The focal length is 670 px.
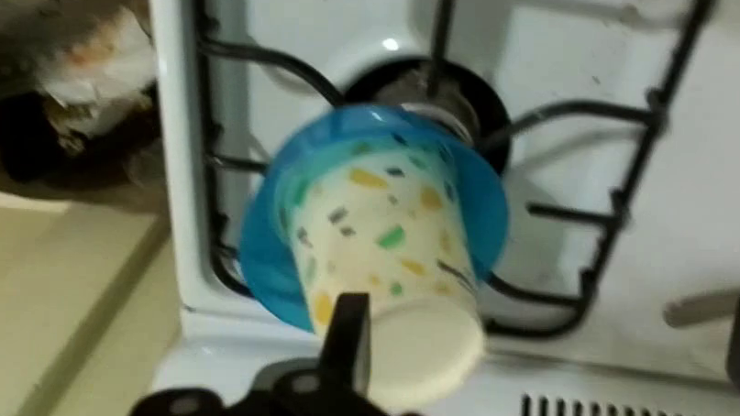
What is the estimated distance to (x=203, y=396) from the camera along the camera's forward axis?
0.110 meters

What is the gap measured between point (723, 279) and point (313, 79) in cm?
25.1

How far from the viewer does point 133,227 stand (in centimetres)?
64.1

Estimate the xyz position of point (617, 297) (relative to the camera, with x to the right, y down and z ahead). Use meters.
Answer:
(0.145, 0.052, 0.382)

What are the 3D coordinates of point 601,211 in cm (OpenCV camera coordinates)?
(12.7, 0.2, 36.2)

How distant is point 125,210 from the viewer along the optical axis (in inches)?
26.12

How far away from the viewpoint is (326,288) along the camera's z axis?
248 millimetres

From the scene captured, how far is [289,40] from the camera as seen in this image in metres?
0.351

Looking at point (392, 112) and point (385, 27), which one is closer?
point (392, 112)

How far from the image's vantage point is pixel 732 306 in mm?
366

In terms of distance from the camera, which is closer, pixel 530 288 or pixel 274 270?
pixel 274 270

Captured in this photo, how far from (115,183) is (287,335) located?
0.226m

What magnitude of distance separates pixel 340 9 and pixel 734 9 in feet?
0.592

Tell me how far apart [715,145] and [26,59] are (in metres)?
0.508

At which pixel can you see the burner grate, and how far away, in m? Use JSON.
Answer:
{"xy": [658, 102], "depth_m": 0.316}

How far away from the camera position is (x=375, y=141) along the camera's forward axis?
0.286m

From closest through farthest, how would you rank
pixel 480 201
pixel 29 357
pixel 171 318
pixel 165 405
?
pixel 165 405 → pixel 480 201 → pixel 29 357 → pixel 171 318

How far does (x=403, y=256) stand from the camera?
0.245m
